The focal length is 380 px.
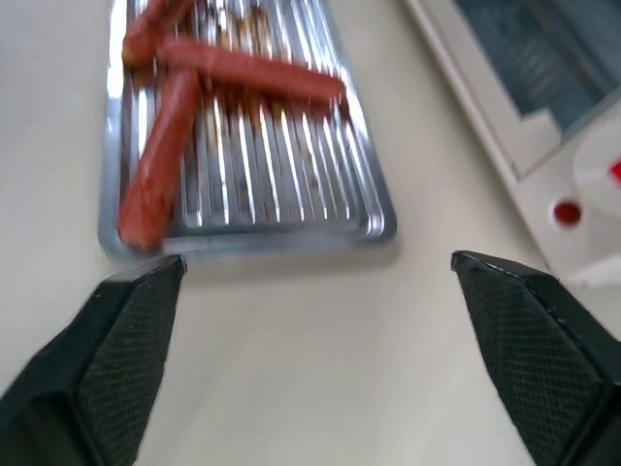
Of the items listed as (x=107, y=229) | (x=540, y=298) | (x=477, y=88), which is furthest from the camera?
(x=477, y=88)

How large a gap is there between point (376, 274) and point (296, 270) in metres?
0.04

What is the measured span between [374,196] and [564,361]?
153 millimetres

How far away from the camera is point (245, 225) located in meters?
0.18

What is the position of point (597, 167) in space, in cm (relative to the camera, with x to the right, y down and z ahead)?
(12.4, -2.8, 16.1)

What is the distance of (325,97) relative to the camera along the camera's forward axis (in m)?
0.23

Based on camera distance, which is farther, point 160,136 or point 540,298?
point 160,136

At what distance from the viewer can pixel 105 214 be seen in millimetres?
158

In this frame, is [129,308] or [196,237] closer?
[129,308]

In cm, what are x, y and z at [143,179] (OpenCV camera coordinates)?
(-6.8, -2.2, 15.9)

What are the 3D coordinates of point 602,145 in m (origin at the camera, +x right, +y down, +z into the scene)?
(0.126, -0.038, 0.162)

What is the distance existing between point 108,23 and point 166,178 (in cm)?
13.1

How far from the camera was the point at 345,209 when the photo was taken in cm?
20.2

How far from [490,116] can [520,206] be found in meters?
0.06

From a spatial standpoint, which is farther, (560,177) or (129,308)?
(560,177)

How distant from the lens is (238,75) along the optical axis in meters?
0.21

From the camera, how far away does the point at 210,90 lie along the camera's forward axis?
21.1cm

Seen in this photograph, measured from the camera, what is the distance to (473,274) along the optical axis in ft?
0.30

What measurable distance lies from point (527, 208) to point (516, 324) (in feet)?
0.49

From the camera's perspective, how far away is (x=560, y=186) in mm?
180

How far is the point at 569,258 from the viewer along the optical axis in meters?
0.18

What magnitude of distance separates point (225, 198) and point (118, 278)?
115 millimetres

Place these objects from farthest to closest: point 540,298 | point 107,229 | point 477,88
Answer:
point 477,88
point 107,229
point 540,298
